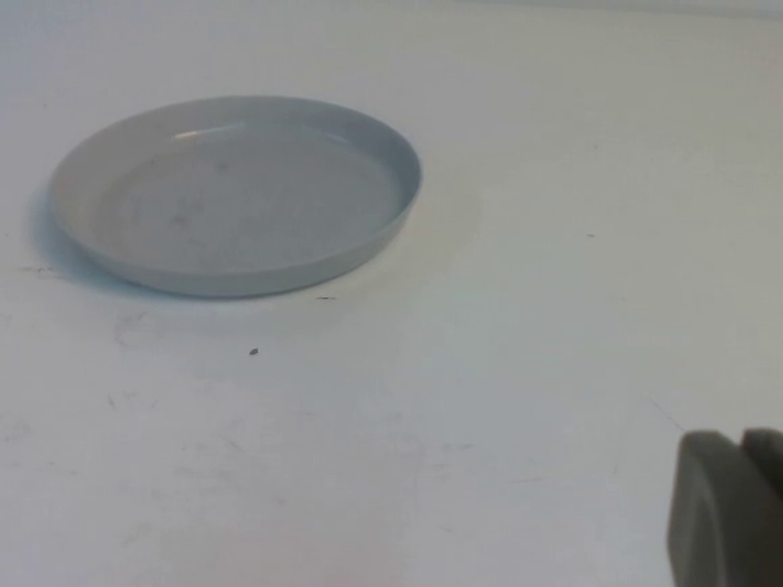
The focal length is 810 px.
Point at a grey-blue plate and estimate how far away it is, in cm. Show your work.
Pixel: (394, 183)
Opposite edges: (49, 198), (414, 198)
Size in pixels = 414 − 49 = 365 px
Real size ≈ 16.2 cm
Distance = focal length × real size / size in pixels = 810 × 16.2 / 365 = 36.0 cm
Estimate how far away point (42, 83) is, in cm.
48.6
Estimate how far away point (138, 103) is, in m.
0.469
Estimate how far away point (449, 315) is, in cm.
33.5
